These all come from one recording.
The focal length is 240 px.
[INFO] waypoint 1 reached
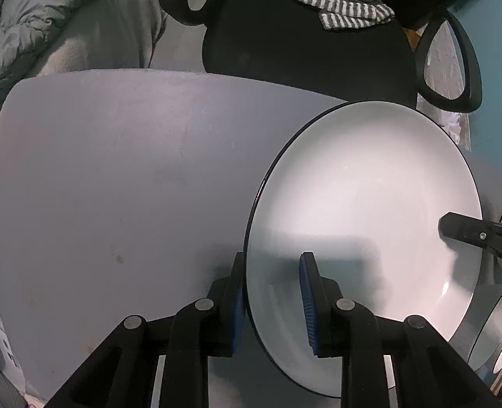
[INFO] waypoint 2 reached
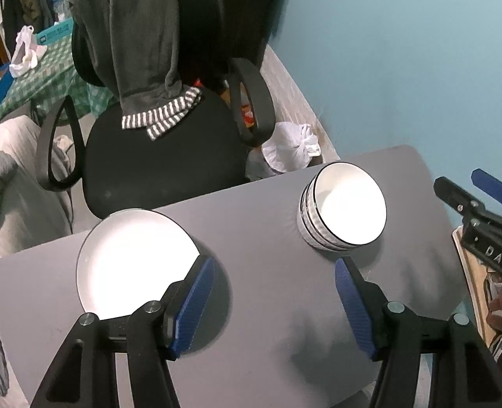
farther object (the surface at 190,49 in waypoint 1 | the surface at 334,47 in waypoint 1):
The surface at 190,49 in waypoint 1
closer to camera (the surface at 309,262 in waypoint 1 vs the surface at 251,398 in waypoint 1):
The surface at 309,262 in waypoint 1
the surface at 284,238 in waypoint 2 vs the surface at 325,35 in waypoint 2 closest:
The surface at 284,238 in waypoint 2
